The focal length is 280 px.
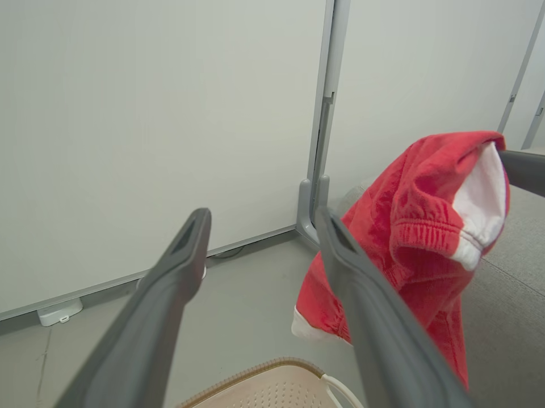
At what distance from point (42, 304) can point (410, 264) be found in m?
0.79

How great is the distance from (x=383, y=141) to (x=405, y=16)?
1.243 ft

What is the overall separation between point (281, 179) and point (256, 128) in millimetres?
182

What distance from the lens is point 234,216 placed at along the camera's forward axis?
79.4 centimetres

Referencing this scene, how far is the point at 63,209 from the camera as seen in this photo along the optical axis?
561 millimetres

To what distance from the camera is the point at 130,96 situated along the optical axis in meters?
0.54

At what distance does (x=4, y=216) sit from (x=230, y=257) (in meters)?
0.56

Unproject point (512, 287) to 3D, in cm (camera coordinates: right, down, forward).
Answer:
(32.0, 11.2, 36.2)

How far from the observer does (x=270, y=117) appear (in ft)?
2.34

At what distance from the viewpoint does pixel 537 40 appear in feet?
3.46

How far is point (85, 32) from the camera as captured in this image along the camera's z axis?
1.500 feet

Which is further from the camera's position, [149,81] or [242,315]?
[242,315]

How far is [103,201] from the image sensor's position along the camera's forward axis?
0.59 metres

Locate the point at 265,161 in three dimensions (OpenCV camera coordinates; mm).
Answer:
(-17, -118, 768)

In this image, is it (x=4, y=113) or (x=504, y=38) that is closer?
(x=4, y=113)

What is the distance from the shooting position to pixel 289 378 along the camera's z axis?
449 millimetres

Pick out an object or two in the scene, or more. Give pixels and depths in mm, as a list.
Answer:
- hanging garment [418, 226]: 139 mm
